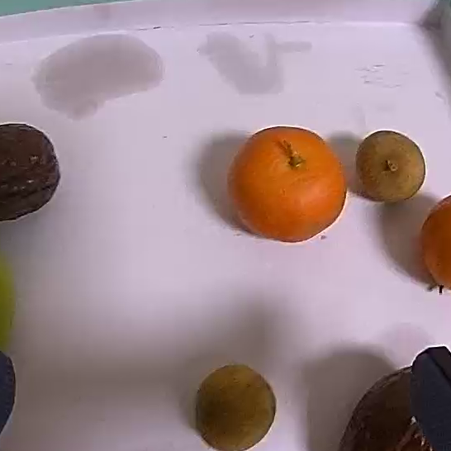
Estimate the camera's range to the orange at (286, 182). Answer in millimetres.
156 millimetres

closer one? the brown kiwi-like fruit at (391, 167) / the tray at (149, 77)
the brown kiwi-like fruit

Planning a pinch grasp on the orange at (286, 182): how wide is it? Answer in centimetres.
3.8 centimetres

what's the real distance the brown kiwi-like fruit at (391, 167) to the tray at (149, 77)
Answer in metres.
0.112 metres

